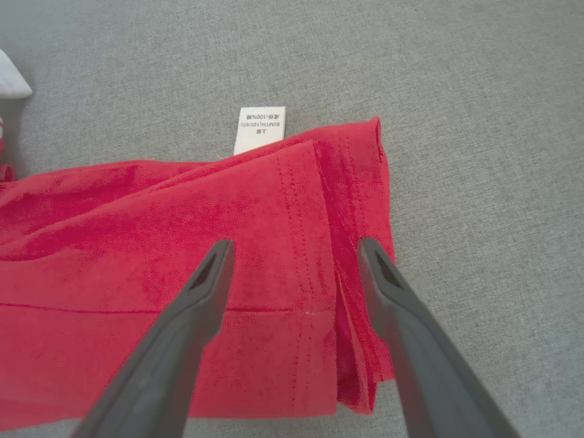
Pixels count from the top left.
- camera depth of the garment near (124, 241) (centimetres): 15.8
- distance the label near (260, 129) to the garment near (124, 241) (centimetres): 9.0
- point (3, 378) z-depth (centimetres): 14.0
- measured distance point (550, 78) to point (470, 107) (centimetres): 5.4
- point (470, 107) z distance from camera (centimetres): 17.0
- the label near (260, 129) depth from viewpoint (centimetres): 17.0
